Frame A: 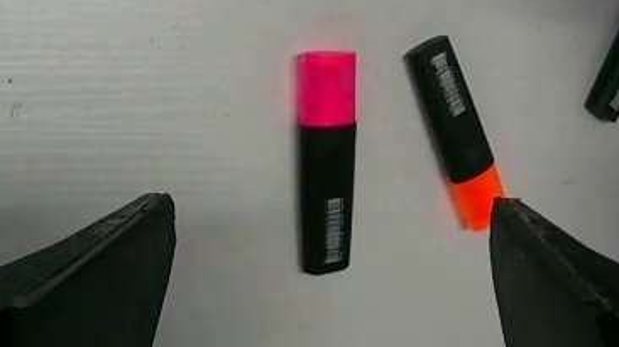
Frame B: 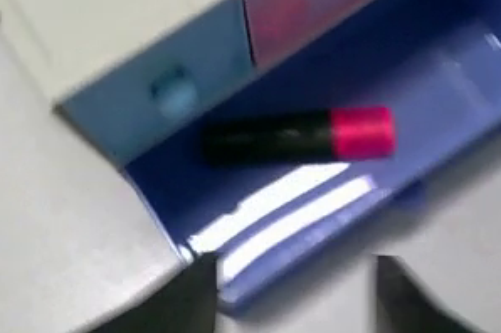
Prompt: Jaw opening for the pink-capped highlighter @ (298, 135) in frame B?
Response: 2.8 cm or so.

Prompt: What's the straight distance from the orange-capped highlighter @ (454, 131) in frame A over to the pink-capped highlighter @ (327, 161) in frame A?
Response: The distance is about 7.2 cm.

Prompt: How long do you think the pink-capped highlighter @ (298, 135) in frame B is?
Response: Roughly 10.6 cm.

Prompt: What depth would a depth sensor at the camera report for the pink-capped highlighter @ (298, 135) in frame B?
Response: Depth: 36.0 cm.

